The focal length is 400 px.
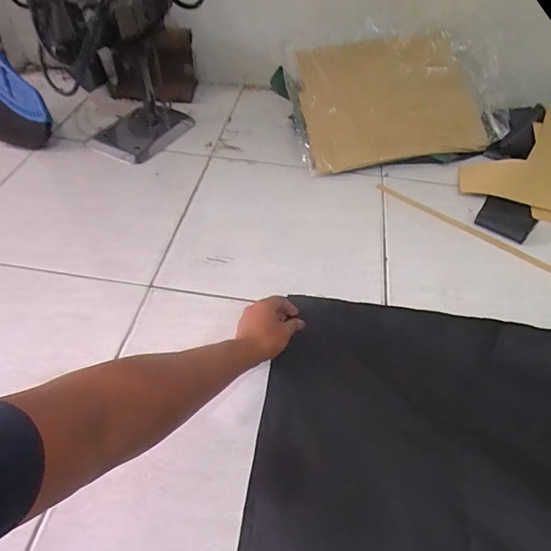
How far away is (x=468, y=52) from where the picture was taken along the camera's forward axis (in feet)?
3.085

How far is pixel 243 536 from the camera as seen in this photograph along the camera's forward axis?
0.450m

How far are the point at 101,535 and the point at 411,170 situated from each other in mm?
864

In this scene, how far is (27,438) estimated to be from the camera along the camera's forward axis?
245 mm

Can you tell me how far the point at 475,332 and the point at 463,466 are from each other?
20.1 centimetres

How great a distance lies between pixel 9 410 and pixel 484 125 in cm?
106.3

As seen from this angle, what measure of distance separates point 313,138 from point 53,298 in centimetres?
62.3

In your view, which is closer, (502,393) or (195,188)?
(502,393)

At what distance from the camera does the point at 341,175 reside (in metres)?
0.893

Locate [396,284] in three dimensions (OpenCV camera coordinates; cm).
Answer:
(20.8, 1.5, 69.0)

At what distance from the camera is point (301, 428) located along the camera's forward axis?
1.772ft

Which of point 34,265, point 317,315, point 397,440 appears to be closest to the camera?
point 397,440

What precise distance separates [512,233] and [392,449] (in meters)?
0.502

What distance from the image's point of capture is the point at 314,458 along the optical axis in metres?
0.518

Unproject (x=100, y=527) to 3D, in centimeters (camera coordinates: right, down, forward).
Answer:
(-19.8, 28.5, 45.2)

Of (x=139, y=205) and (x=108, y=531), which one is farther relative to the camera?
(x=139, y=205)

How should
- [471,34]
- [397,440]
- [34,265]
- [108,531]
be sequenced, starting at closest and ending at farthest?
[108,531]
[397,440]
[34,265]
[471,34]

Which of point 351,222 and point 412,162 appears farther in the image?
point 412,162

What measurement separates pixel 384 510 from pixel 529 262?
0.517 metres

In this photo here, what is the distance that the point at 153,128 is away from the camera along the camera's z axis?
0.995 meters

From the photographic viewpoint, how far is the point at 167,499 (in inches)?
18.65

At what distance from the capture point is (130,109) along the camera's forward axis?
1027mm

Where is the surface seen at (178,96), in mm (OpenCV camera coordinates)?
(-279, -513, 1143)
